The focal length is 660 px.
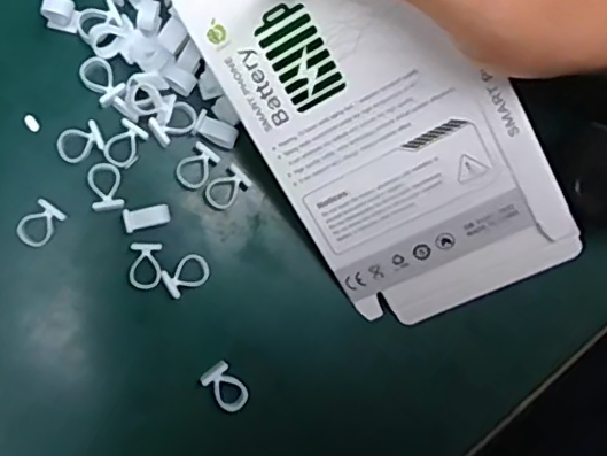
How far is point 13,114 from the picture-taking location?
252mm

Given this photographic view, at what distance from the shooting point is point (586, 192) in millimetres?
256

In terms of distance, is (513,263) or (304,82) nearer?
(304,82)

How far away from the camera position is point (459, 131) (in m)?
0.25

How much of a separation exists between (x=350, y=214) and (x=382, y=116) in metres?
0.04

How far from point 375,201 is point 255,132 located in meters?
0.05

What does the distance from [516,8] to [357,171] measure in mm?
81

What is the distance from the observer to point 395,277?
0.27 metres

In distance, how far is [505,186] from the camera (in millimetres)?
257

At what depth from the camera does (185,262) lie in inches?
10.11

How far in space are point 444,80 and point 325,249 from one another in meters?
0.08

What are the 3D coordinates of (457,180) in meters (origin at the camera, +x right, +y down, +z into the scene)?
(0.056, -0.018, 0.256)

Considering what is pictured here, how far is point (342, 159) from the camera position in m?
0.25

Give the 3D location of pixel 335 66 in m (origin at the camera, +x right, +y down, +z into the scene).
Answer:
(0.011, -0.058, 0.239)

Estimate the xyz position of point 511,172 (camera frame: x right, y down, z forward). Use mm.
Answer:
(76, -20, 255)

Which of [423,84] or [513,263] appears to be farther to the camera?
[513,263]

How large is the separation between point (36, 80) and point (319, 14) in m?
0.12

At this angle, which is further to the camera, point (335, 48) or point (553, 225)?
point (553, 225)

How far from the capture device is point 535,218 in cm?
26.1

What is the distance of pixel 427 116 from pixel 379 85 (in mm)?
21

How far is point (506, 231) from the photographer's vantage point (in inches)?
10.37
